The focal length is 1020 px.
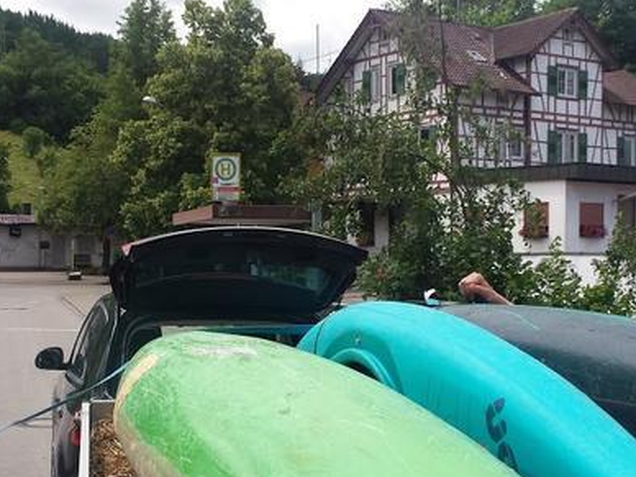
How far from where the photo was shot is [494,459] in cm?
244

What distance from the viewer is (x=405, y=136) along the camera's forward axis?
1371 centimetres

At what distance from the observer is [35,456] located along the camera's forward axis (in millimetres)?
8701

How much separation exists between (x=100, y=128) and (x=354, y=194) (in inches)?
1341

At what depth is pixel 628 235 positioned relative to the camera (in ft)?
38.7

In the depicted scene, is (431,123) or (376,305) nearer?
(376,305)

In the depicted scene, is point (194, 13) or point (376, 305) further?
point (194, 13)

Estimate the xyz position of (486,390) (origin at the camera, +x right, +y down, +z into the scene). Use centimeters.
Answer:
(49, 44, 293)

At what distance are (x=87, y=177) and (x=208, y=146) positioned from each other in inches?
389

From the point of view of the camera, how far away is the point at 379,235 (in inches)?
765

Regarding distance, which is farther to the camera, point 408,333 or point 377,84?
point 377,84

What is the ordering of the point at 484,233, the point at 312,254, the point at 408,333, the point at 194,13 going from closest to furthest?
the point at 408,333
the point at 312,254
the point at 484,233
the point at 194,13

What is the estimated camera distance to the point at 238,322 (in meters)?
5.80

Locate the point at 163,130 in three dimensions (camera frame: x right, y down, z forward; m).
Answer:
(-5.69, -3.97, 37.81)

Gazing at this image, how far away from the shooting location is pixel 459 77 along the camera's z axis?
18.8 metres

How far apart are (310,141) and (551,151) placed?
30.1 m

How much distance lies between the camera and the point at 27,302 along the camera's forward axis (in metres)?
31.3

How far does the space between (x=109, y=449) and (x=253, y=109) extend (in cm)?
3411

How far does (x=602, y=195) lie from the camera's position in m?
37.4

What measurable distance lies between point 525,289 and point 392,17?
210 inches

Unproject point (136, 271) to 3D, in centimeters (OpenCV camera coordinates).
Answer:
(-91, 17, 516)

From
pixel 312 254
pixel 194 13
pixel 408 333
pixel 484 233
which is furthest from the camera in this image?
pixel 194 13

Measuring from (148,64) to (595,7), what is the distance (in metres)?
34.3
